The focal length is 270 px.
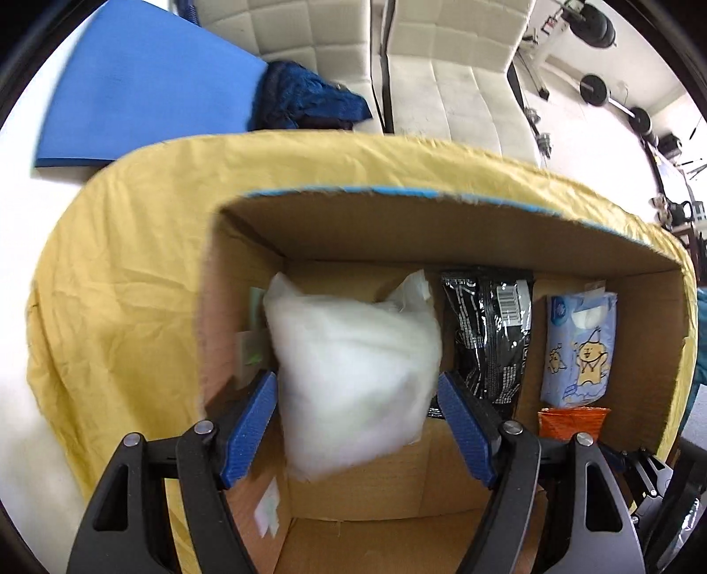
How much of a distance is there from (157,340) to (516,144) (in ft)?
2.588

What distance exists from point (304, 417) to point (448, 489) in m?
0.171

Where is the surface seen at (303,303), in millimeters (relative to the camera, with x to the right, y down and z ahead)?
(-25, 2, 131)

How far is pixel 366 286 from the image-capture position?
187 mm

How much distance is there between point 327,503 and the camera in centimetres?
18.7

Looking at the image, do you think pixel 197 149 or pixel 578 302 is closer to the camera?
pixel 578 302

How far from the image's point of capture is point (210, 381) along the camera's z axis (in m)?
0.094

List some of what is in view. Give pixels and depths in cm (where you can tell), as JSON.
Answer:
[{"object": "yellow cloth", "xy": [124, 274], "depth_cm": 18.7}, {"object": "blue mat", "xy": [146, 84]}, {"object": "white packet", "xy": [354, 380], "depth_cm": 12.6}]

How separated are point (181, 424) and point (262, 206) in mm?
208

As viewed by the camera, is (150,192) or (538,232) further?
(150,192)

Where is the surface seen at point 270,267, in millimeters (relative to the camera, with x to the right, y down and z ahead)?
(-50, -19, 154)

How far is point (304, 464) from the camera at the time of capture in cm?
11.8

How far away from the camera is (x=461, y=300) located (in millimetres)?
175

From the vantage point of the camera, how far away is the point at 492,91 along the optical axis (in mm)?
527

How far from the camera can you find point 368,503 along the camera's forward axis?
0.187 metres

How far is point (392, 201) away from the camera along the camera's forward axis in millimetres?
92

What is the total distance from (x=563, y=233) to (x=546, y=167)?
1.315m
